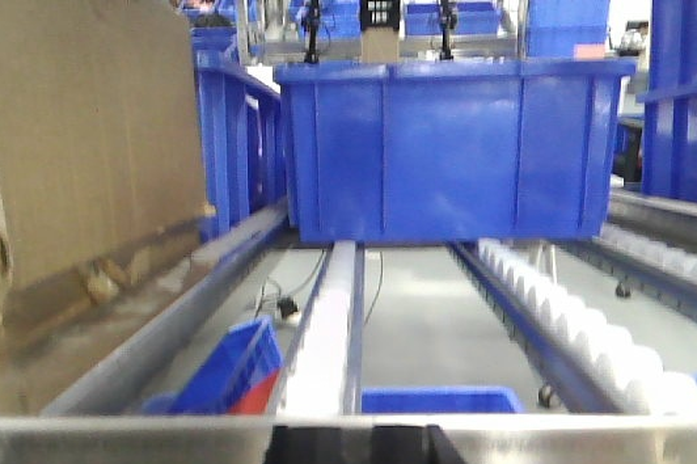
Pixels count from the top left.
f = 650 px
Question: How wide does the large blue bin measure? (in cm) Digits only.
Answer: 17.7

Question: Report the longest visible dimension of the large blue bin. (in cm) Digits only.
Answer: 33.9

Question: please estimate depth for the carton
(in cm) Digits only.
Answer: 31.8

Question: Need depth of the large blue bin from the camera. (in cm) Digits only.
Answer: 66.1

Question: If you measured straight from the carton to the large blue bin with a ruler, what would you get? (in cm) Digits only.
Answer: 42.5

